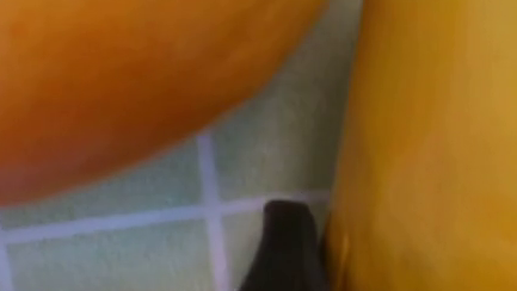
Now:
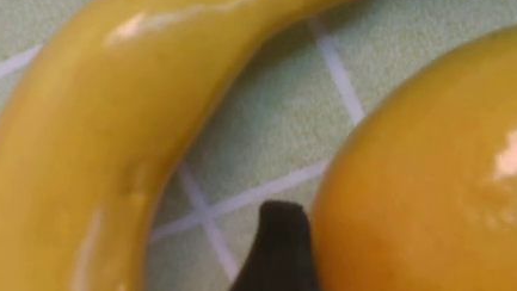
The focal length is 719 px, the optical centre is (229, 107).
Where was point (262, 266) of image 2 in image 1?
on the gripper
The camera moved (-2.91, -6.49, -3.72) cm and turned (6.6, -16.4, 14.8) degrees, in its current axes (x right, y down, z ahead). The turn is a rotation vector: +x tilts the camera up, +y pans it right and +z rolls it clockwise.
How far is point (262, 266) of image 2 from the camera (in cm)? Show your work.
Same point in image 1: it moves with the camera, so can't triangulate
Estimated depth ≈ 8.9 cm
